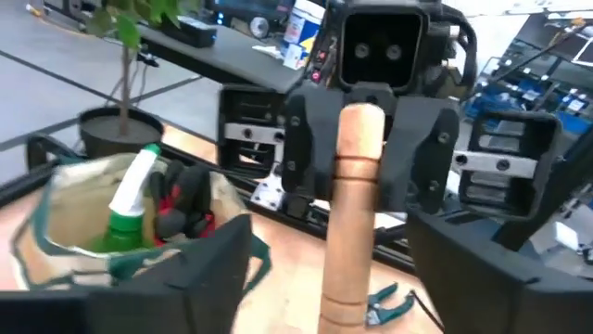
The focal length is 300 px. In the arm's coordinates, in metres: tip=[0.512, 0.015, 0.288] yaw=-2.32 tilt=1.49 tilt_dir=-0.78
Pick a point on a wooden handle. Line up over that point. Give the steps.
Wooden handle: at (348, 249)
Spot straight below the gripper: (326, 222)
Error right in the image: about 0.007 m
Error up in the image: about -0.012 m
Image right, in the arm's axes = (cos(yaw), sin(yaw)) = (cos(-2.32), sin(-2.32)) = (-0.681, -0.732)
Image up, in the arm's axes = (-sin(yaw), cos(yaw)) = (0.732, -0.681)
Move = error right * image right + error up * image up = 0.007 * (-0.681, -0.732) + (-0.012) * (0.732, -0.681) = (-0.014, 0.003) m
Target = tip + move = (0.512, 0.015) + (-0.014, 0.003) = (0.498, 0.018) m
Distance to move = sqrt((-0.014)^2 + 0.003^2) = 0.014 m
Lined up already (within 0.02 m)? 0.014 < 0.02, so yes
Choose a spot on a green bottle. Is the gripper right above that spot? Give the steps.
Green bottle: at (122, 239)
Spot straight below the gripper: (326, 222)
Error right in the image: about -0.131 m
Error up in the image: about 0.148 m (measured in the arm's xy plane; from this camera angle, the point appears below the landing spot)
Image right, in the arm's axes = (cos(yaw), sin(yaw)) = (cos(-2.32), sin(-2.32)) = (-0.681, -0.732)
Image up, in the arm's axes = (-sin(yaw), cos(yaw)) = (0.732, -0.681)
Move = error right * image right + error up * image up = -0.131 * (-0.681, -0.732) + 0.148 * (0.732, -0.681) = (0.198, -0.005) m
Target = tip + move = (0.512, 0.015) + (0.198, -0.005) = (0.710, 0.010) m
Distance to move = sqrt(0.198^2 + (-0.005)^2) = 0.198 m
Lined up (within 0.02 m)? 0.198 >= 0.02, so no
